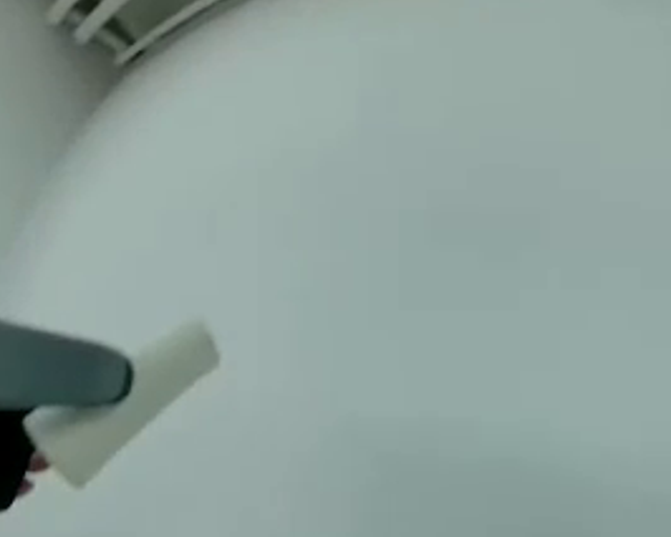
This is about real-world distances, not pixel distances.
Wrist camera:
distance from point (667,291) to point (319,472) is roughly 12.4 in
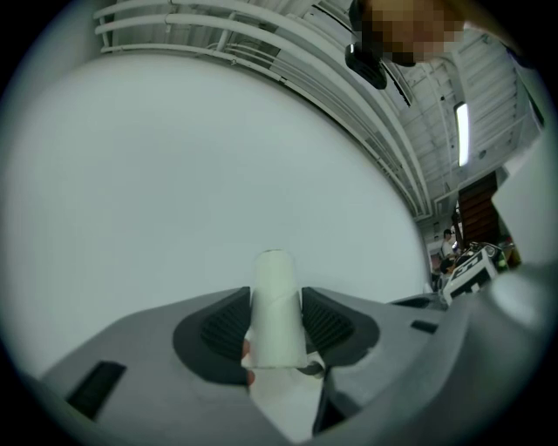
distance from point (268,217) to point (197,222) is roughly 6.2 in
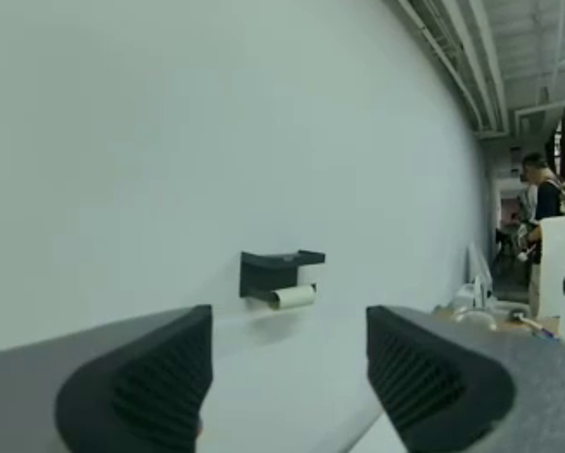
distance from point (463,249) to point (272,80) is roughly 97.5 in
